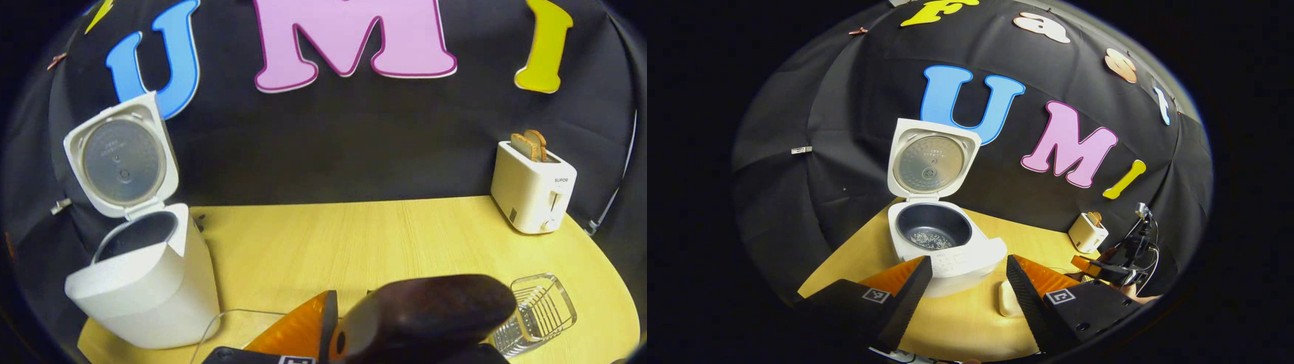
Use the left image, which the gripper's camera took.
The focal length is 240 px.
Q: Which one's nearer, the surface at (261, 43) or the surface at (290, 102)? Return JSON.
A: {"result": "surface at (261, 43)"}
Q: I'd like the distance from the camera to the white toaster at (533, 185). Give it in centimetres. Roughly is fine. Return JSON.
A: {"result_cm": 31}
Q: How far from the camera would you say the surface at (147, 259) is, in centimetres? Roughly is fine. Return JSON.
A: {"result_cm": 18}
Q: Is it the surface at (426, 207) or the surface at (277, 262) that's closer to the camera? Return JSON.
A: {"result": "surface at (277, 262)"}
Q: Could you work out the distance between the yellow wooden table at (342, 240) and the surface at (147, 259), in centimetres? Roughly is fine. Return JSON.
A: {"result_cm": 36}
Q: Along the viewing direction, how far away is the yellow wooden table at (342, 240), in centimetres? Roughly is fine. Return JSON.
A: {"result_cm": 47}
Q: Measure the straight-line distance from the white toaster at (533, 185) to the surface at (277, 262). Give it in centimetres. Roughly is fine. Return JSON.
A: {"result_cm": 53}
